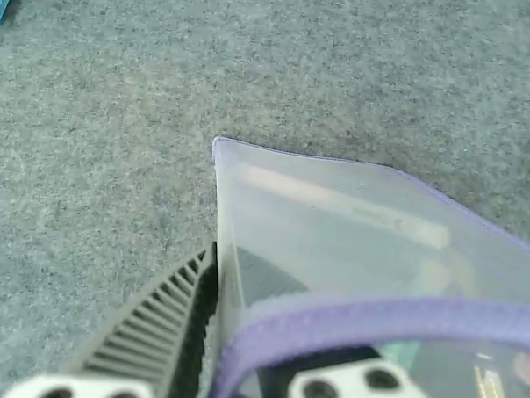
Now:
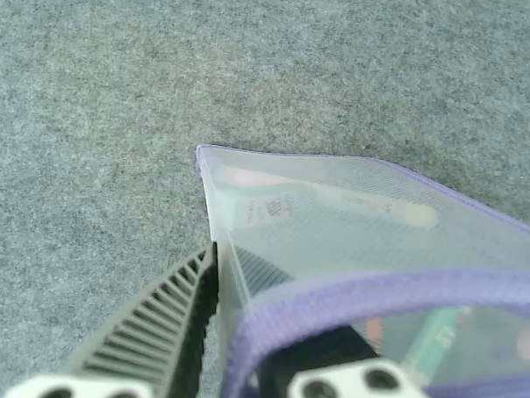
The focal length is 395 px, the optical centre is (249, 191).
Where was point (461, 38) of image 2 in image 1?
[386, 22]
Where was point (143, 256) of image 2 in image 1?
[97, 292]
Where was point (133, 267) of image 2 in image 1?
[88, 304]
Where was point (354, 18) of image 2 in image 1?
[279, 19]
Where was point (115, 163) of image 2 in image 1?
[56, 201]
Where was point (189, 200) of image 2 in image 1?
[136, 227]
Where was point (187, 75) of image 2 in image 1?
[119, 100]
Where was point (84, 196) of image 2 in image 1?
[28, 240]
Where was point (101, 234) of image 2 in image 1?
[51, 276]
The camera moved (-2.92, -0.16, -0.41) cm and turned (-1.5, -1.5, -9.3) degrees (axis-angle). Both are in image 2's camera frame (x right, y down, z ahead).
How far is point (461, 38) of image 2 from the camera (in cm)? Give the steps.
Match in image 1: (386, 22)
Lens distortion: small
Corrected for the turn = (386, 22) rotated by (1.5, 1.5, 9.3) degrees = (426, 34)
Shift in x = 426 - 461 = -35 px
Pixels from centre = 426 - 249 = 177 px
Depth = (focal length * move right - pixels from centre * move ahead) / shift = (395 * (-2.92) - 177 * (-0.41)) / (-35) = (-1153.4 - (-72.57)) / (-35) = -1080.83 / (-35) = 30.9 cm
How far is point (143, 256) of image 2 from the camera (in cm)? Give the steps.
Match in image 1: (97, 292)
Lens distortion: small
Corrected for the turn = (97, 292) rotated by (1.5, 1.5, 9.3) degrees = (96, 256)
Shift in x = 96 - 143 = -47 px
Pixels from centre = 96 - 249 = -153 px
Depth = (focal length * move right - pixels from centre * move ahead) / shift = (395 * (-2.92) - (-153) * (-0.41)) / (-47) = (-1153.4 - 62.73) / (-47) = -1216.13 / (-47) = 25.9 cm
